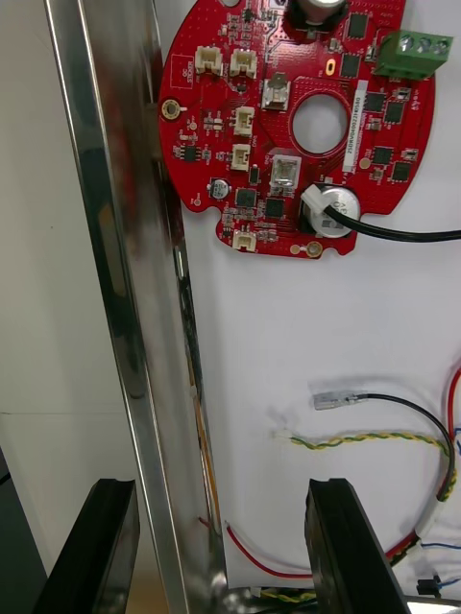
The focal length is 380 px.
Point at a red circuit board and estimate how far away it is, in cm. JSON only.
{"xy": [297, 124], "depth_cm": 12.9}
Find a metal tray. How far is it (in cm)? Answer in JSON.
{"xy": [107, 240], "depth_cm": 12.3}
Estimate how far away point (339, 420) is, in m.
0.17
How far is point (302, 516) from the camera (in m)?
0.19
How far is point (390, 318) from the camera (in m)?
0.15
